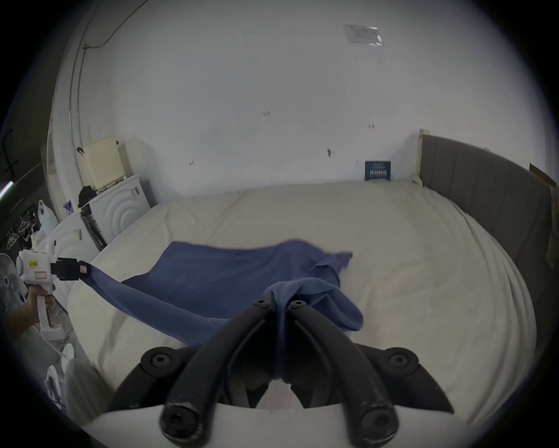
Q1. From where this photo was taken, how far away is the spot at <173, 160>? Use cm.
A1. About 110.6 cm

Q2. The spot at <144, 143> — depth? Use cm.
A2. About 105.5 cm

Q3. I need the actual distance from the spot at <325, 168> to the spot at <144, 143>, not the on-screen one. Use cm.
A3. About 156.7 cm

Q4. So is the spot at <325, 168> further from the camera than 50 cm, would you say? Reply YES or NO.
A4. YES

